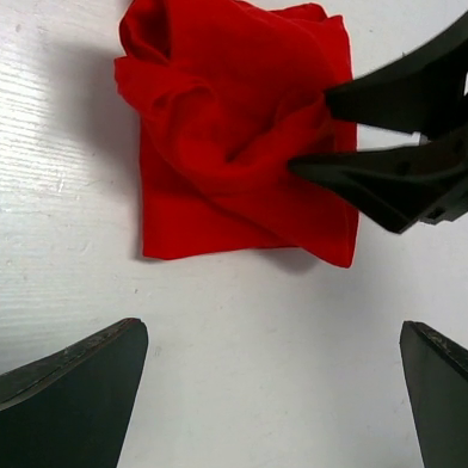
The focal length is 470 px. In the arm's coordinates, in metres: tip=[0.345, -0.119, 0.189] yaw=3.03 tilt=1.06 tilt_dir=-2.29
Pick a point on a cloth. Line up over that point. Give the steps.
Cloth: at (223, 77)
Spot straight below the gripper: (67, 289)
Offset right in the image ~ 0.061 m
Offset up in the image ~ 0.118 m
Image right, in the arm's axes = (cos(yaw), sin(yaw)) = (cos(3.03), sin(3.03)) = (-0.994, 0.111)
Image up, in the arm's axes = (-sin(yaw), cos(yaw)) = (-0.111, -0.994)
Move = offset right * image right + offset up * image up = 0.061 * (-0.994, 0.111) + 0.118 * (-0.111, -0.994) = (-0.074, -0.111) m
Target = tip + move = (0.345, -0.119) + (-0.074, -0.111) = (0.271, -0.230) m
Distance to move = sqrt((-0.074)**2 + (-0.111)**2) = 0.133 m
Lined up before moving (within 0.02 m)? 0.133 >= 0.02, so no
